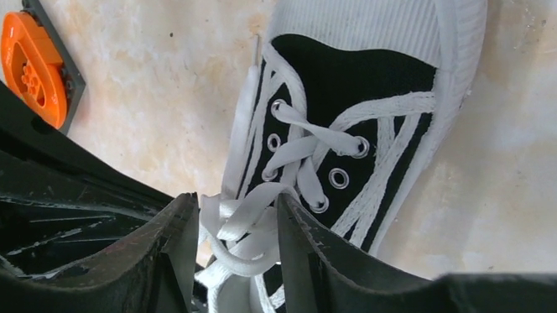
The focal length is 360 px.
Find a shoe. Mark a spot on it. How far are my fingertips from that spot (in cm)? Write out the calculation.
Where the fingertips would meet: pixel (235, 200), depth ~ 14.9 cm
Shoe: pixel (356, 86), depth ~ 14.0 cm
Ahead = object depth - fingertip depth = 14.0 - 14.9 = -0.9 cm
Right of the fingertips ~ 4.7 cm
Down from the fingertips ~ -4.5 cm
Straight-line distance = sqrt(ahead**2 + right**2 + down**2) = sqrt((-0.9)**2 + 4.7**2 + (-4.5)**2) = 6.6 cm
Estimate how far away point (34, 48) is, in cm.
37.2
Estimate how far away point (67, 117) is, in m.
0.41
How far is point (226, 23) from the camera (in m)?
0.23
